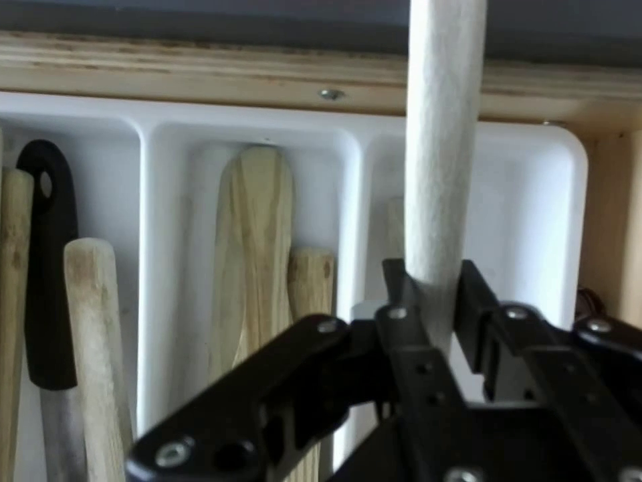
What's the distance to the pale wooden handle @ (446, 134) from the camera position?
Roughly 13.3 cm
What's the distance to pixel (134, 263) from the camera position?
Roughly 25.5 cm
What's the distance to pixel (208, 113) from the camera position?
Roughly 20.9 cm
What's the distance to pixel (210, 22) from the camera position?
Roughly 15.2 cm
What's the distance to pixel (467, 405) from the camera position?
Roughly 9.0 cm
